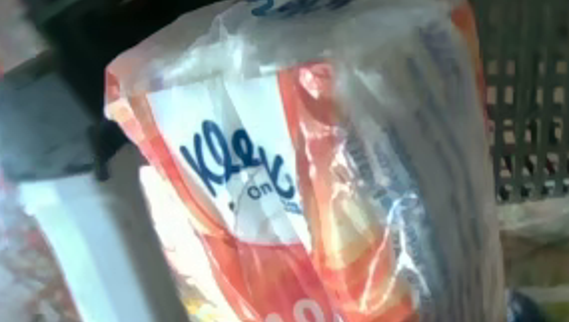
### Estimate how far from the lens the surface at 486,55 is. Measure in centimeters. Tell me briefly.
Estimated at 58.2 centimeters.

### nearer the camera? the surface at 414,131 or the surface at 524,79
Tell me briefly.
The nearer one is the surface at 414,131.

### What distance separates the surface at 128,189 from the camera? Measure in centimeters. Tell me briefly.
Somewhere near 41.7 centimeters.

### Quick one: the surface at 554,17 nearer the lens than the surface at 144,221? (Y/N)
N

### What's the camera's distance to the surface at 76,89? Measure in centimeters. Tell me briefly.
About 38.3 centimeters.

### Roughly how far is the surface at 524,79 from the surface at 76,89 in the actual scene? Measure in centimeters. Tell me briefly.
approx 39.7 centimeters

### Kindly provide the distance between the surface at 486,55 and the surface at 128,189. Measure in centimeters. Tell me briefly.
Straight line: 34.4 centimeters.

